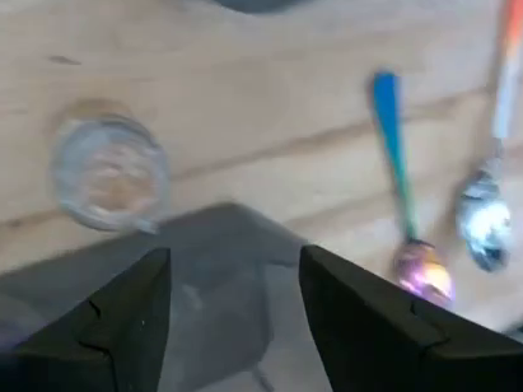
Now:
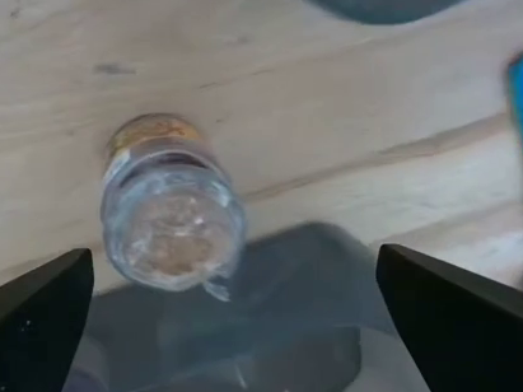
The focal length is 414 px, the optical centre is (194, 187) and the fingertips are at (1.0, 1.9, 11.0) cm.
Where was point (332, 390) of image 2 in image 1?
[245, 363]
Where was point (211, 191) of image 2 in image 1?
[142, 144]
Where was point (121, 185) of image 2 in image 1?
[72, 141]
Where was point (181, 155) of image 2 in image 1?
[120, 121]
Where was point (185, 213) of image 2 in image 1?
[123, 159]
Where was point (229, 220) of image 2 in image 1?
[156, 171]
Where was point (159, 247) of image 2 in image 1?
[102, 188]
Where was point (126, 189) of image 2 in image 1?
[76, 143]
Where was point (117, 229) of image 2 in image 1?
[68, 178]
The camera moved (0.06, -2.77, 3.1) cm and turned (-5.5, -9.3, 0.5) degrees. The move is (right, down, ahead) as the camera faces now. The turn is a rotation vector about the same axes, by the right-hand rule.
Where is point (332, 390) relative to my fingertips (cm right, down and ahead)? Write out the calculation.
In image 1: (245, 363)
Lens distortion: small
With the camera's turn undone = (245, 363) rotated by (5.5, 9.3, -0.5) degrees = (314, 322)
Parallax in y = 322 - 390 = -68 px
Pixels from centre = 322 - 187 = 135 px
Depth = (focal length * move down - pixels from centre * move ahead) / parallax = (414 * (-2.77) - 135 * 3.1) / (-68) = (-1146.78 - 418.5) / (-68) = -1565.28 / (-68) = 23.0 cm
Right of the camera = (x - centre x) * depth / focal length = (332 - 194) * 23.0 / 414 = 7.7 cm
Down from the camera = (y - centre y) * depth / focal length = (390 - 187) * 23.0 / 414 = 11.3 cm
From the fingertips = (right, down, depth) - fingertips = (7.7, 11.3, 23.0) - (1.0, 1.9, 11.0) = (6.7, 9.4, 12.0) cm
If I closed now, would that point be between the fingertips? no
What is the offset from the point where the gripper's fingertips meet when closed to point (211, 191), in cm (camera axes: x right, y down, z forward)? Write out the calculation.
In image 1: (142, 144)
Lens distortion: small
With the camera's turn undone = (142, 144) rotated by (5.5, 9.3, -0.5) degrees = (209, 104)
Parallax in y = 104 - 191 = -87 px
Pixels from centre = 104 - 187 = -83 px
Depth = (focal length * move down - pixels from centre * move ahead) / parallax = (414 * (-2.77) - (-83) * 3.1) / (-87) = (-1146.78 - (-257.3)) / (-87) = -889.48 / (-87) = 10.2 cm
Right of the camera = (x - centre x) * depth / focal length = (211 - 194) * 10.2 / 414 = 0.4 cm
Down from the camera = (y - centre y) * depth / focal length = (191 - 187) * 10.2 / 414 = 0.1 cm
From the fingertips = (right, down, depth) - fingertips = (0.4, 0.1, 10.2) - (1.0, 1.9, 11.0) = (-0.6, -1.8, -0.8) cm
If I closed now, would that point be between the fingertips? no
